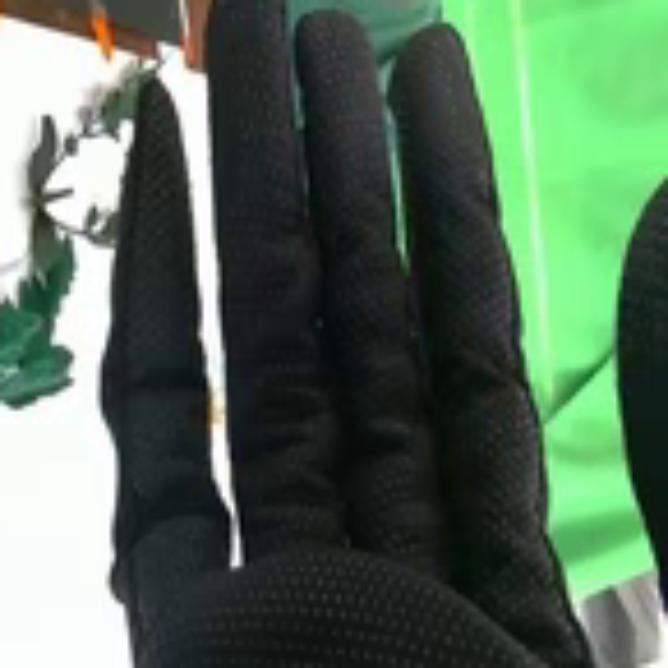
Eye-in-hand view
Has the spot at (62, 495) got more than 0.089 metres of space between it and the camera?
yes

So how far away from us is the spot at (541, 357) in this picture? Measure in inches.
roughly 41.3 inches

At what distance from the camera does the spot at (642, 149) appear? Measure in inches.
roughly 37.6 inches

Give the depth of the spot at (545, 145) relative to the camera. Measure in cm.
roughly 97.6 centimetres

